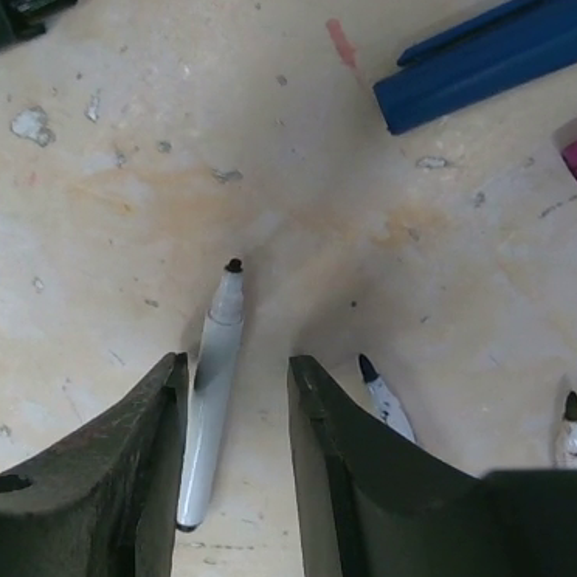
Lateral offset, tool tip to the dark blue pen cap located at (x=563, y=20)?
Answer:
Approximately 5.6 centimeters to the right.
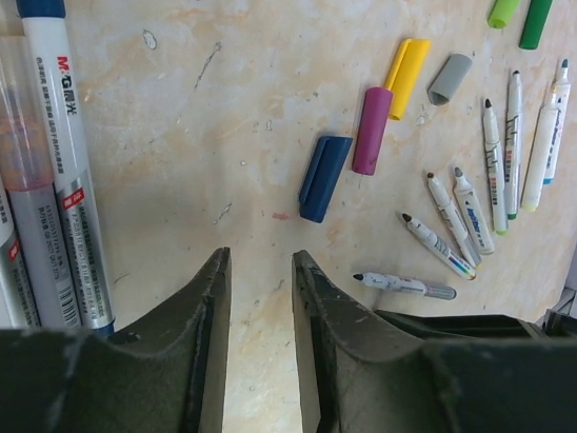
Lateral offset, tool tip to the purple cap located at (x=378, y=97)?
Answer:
Approximately 5.4 centimeters to the right.
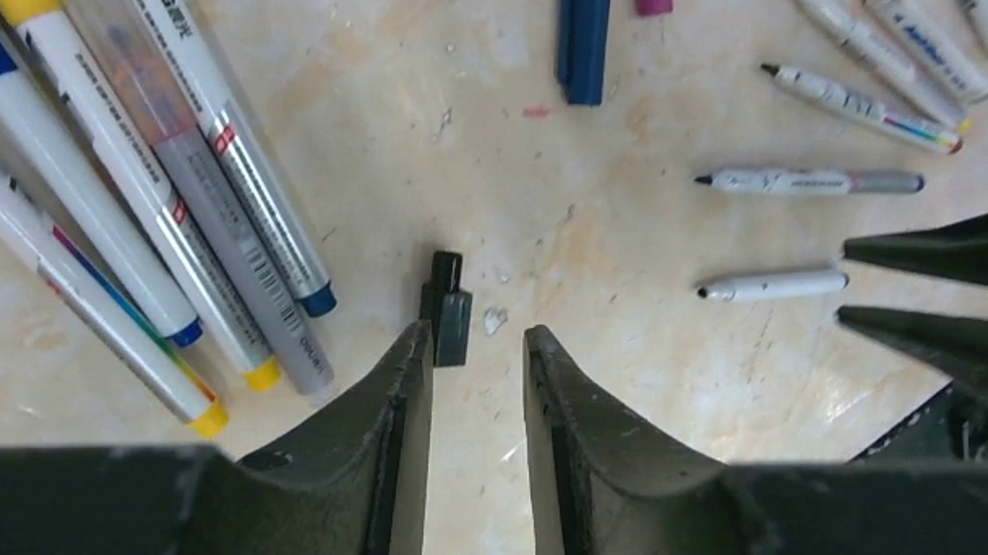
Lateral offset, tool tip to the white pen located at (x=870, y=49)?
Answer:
Approximately 15.4 centimeters to the right.
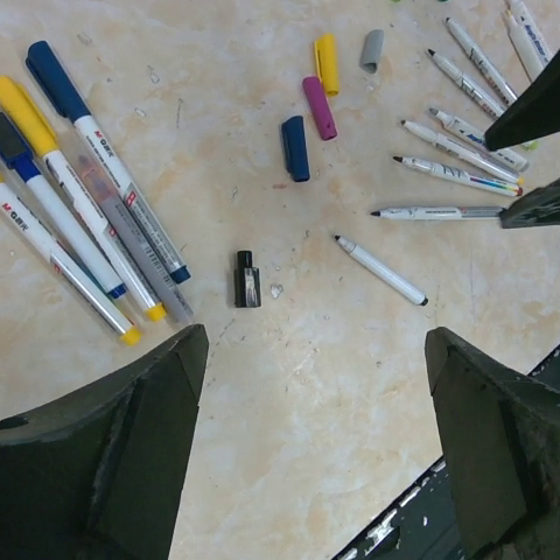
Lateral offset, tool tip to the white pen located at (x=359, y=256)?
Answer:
Approximately 2.8 centimeters to the right.
